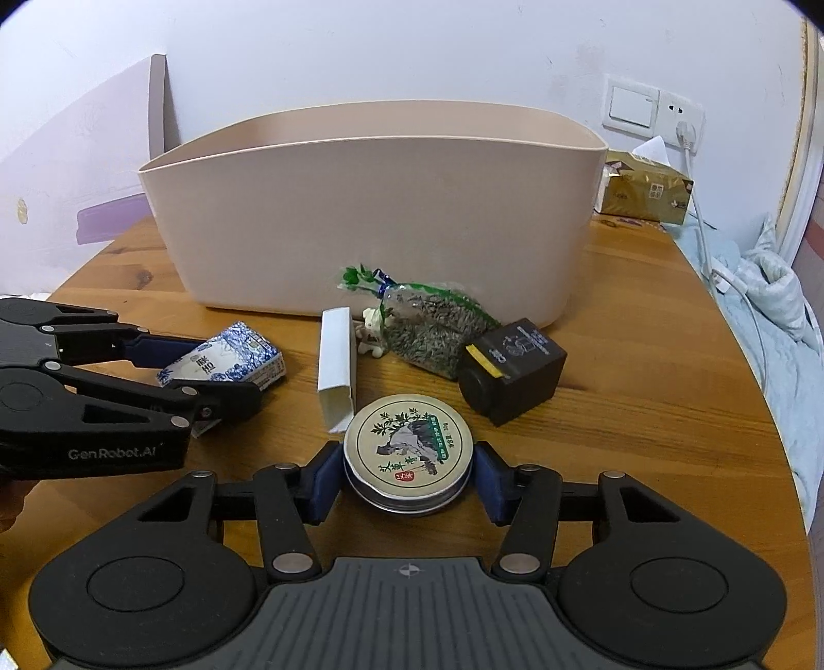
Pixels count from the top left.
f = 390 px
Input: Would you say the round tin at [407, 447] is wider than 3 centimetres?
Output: Yes.
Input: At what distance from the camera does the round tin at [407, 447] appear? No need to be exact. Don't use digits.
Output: Fourteen centimetres.
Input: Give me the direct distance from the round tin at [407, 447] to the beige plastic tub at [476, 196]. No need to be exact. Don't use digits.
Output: Eleven centimetres.
